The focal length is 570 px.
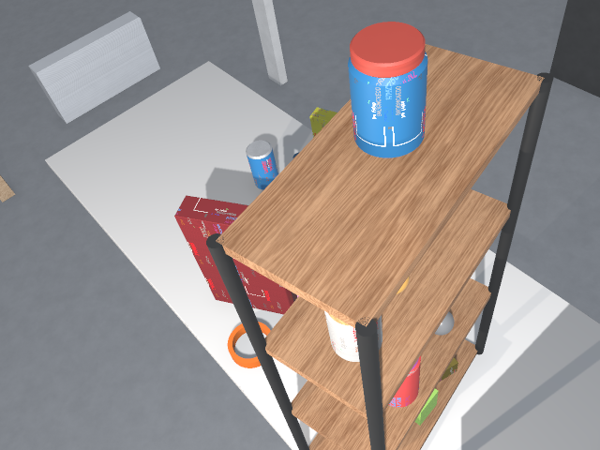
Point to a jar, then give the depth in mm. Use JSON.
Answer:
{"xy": [388, 88], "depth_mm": 494}

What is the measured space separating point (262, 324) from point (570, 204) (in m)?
1.545

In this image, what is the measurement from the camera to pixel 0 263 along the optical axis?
7.972 ft

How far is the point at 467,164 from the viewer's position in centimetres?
54.9

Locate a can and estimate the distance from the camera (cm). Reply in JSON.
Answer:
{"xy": [262, 163], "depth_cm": 139.3}

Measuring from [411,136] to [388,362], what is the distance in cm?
27.4

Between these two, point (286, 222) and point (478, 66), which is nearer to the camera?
point (286, 222)

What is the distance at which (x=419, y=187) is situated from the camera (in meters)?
0.539

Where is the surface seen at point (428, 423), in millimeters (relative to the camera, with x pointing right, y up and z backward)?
(236, -363, -1037)

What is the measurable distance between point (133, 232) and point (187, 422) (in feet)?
2.532

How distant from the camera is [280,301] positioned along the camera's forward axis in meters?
1.191

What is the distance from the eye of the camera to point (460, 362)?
1.100m

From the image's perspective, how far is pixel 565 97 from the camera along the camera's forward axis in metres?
2.579

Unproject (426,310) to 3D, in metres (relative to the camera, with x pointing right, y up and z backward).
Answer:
(0.156, -0.106, -0.698)

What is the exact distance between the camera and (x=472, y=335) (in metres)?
1.147

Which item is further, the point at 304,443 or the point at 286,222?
the point at 304,443

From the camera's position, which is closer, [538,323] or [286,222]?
[286,222]

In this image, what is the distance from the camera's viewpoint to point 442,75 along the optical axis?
0.637m

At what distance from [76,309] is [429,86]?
195.9 centimetres
